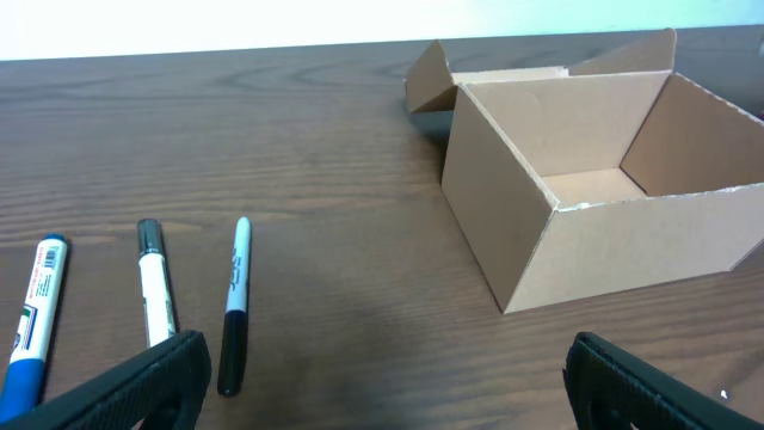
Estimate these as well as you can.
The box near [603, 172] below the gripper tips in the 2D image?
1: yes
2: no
2
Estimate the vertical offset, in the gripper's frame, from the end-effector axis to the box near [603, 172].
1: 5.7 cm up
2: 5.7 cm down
2
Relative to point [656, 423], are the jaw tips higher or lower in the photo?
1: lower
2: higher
2
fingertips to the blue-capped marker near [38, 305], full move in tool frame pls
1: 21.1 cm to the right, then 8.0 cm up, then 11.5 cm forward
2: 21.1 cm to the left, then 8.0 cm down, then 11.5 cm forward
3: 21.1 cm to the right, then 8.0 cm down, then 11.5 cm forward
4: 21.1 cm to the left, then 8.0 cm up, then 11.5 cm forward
2
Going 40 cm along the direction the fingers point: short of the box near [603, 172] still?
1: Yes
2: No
2
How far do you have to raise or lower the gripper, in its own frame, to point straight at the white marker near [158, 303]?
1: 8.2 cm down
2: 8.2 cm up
1
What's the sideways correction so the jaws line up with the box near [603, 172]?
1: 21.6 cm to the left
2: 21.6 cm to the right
2
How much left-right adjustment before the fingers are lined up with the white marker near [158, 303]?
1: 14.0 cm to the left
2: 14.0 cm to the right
1
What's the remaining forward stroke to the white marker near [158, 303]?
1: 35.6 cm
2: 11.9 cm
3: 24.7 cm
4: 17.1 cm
2
